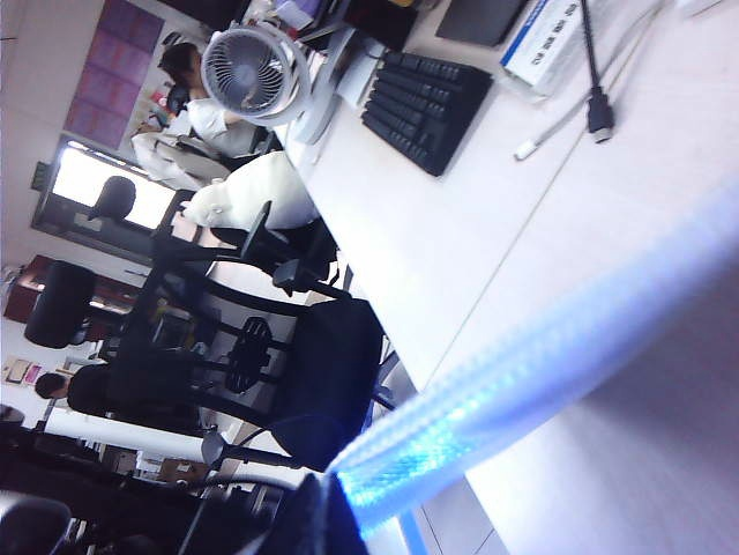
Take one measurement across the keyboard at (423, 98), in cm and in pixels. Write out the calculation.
Physical size ≈ 13.3 cm
Opposite edges: (397, 149), (442, 61)
Apparent size = sqrt((442 - 397)^2 + (149 - 61)^2) = 99 px
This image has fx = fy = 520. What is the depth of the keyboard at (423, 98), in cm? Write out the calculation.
Depth = focal length * physical size / apparent size = 520 * 13.3 / 99 = 69.9 cm
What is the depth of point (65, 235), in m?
5.562
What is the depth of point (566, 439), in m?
0.372
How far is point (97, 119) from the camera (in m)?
5.450
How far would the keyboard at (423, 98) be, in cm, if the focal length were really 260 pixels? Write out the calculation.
Depth = focal length * physical size / apparent size = 260 * 13.3 / 99 = 34.9 cm
